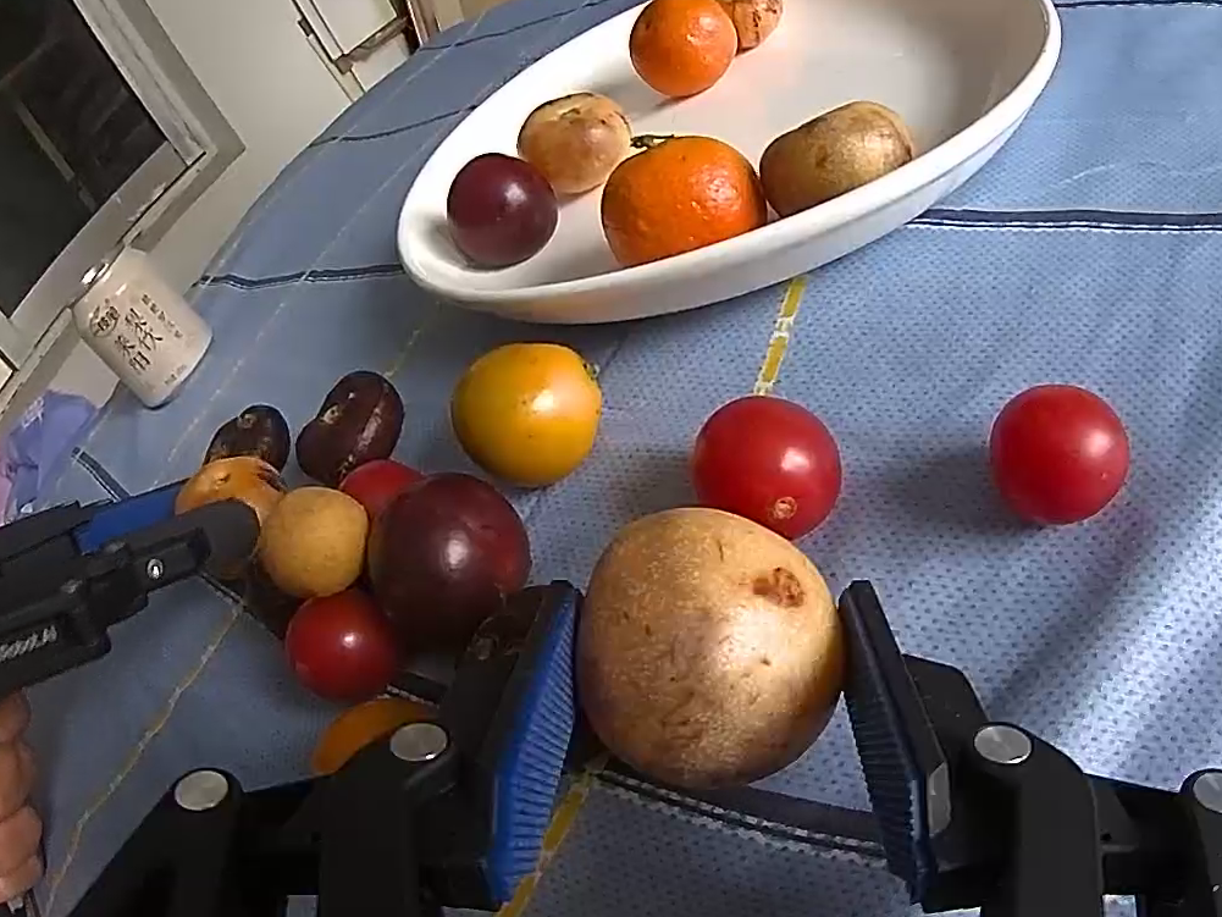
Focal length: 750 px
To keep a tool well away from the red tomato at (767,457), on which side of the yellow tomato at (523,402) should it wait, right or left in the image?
left
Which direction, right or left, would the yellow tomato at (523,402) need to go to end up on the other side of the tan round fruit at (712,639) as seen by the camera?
right
